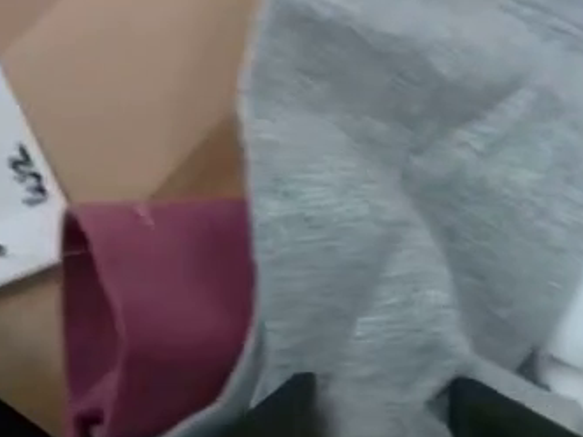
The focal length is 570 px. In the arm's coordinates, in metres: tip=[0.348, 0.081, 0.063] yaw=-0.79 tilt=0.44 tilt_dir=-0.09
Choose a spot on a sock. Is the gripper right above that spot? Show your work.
Sock: at (425, 243)
Going straight down, the gripper lands at: (386, 399)
Error right in the picture ~ 0.010 m
Error up in the picture ~ 0.030 m
Picture right, in the arm's axes = (cos(yaw), sin(yaw)) = (cos(-0.79), sin(-0.79)) = (0.704, -0.710)
Picture up, in the arm's axes = (-sin(yaw), cos(yaw)) = (0.710, 0.704)
Move = error right * picture right + error up * picture up = 0.010 * (0.704, -0.710) + 0.030 * (0.710, 0.704) = (0.028, 0.014) m
New position = tip + move = (0.348, 0.081) + (0.028, 0.014) = (0.376, 0.095) m
Distance to move = sqrt(0.028**2 + 0.014**2) = 0.031 m
Lined up (within 0.02 m)? 0.031 >= 0.02, so no
